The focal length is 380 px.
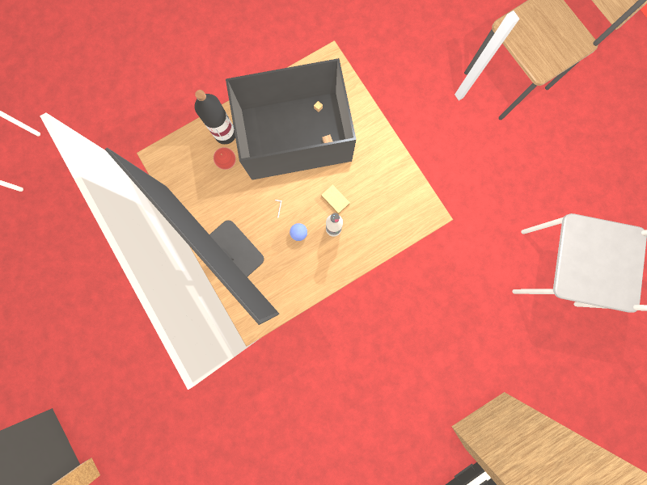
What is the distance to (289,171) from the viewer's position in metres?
1.494

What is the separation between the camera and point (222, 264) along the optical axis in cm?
109.5

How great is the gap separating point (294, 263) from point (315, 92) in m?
0.677

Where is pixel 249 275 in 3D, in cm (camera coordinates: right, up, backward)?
(-28.1, -12.4, -145.9)

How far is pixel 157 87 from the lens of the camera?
2.553m

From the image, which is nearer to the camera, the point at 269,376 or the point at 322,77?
the point at 322,77

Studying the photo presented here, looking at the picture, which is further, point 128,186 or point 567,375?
point 567,375

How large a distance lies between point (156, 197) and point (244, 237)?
47.4 centimetres

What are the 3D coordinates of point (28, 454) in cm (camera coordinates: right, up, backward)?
(-153.3, -110.4, -199.7)

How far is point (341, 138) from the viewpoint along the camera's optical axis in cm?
152.1

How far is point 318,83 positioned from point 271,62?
1311mm

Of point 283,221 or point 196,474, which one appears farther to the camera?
point 196,474

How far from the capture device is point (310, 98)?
1543mm

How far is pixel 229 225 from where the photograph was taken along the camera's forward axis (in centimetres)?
147.3

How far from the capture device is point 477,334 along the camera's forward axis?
92.11 inches

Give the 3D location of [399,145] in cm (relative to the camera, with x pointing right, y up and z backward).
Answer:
(30.2, 38.6, -152.0)

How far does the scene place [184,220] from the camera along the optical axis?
44.49 inches

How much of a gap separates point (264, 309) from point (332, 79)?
0.895m

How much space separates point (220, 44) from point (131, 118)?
774 mm

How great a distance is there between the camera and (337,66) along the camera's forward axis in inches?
53.28

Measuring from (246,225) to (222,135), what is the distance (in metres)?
0.350
